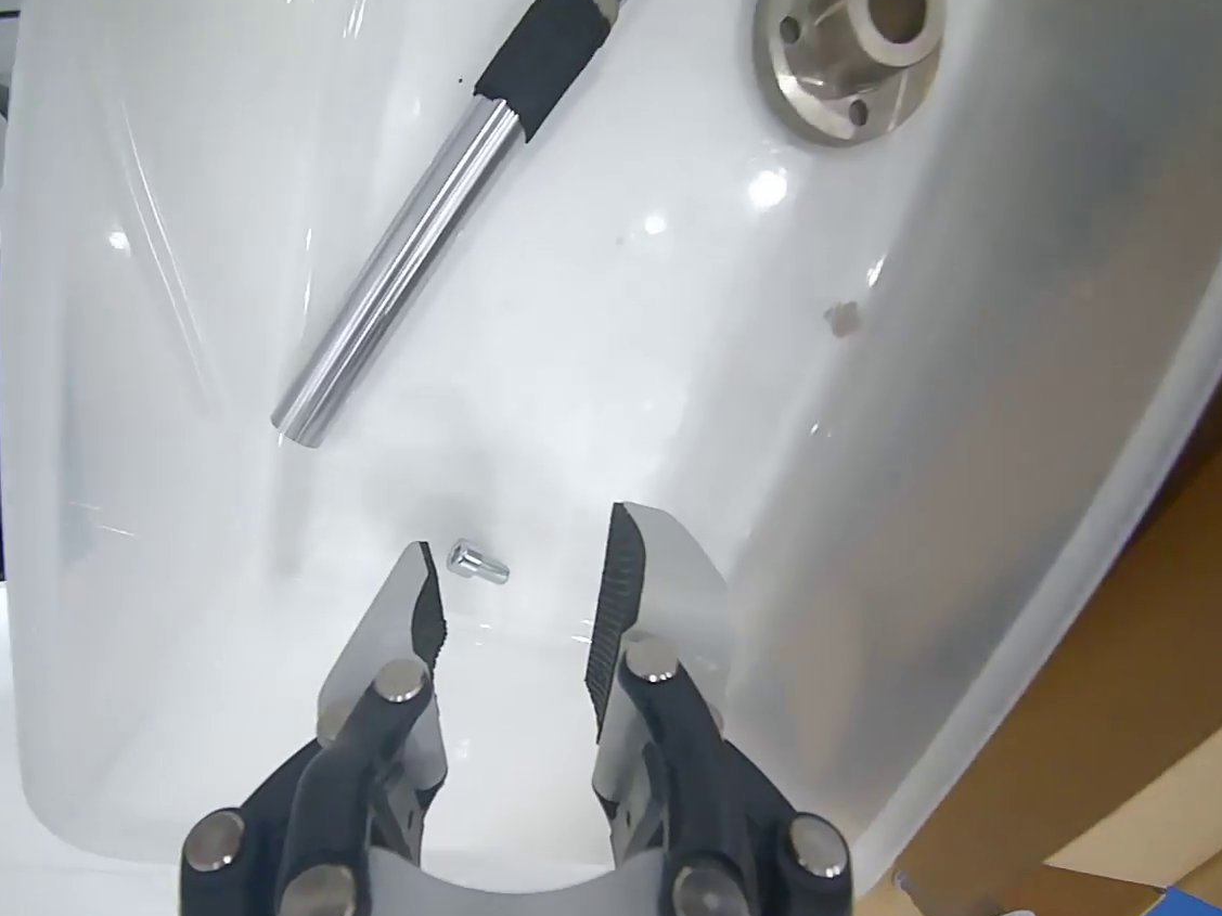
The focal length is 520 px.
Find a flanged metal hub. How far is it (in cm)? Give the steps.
Pixel: (854, 46)
Endpoints: (756, 48), (940, 48)
Size in pixels = 940 - 756 = 184 px
True size ≈ 4.7 cm
Depth = focal length · true size / size in pixels = 520 · 4.7 / 184 = 13.3 cm
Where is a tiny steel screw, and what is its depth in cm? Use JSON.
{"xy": [476, 566], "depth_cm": 18.9}
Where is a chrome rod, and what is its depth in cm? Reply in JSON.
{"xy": [424, 245], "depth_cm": 14.8}
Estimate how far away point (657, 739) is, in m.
0.072
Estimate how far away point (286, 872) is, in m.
0.058
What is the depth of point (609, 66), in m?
0.140
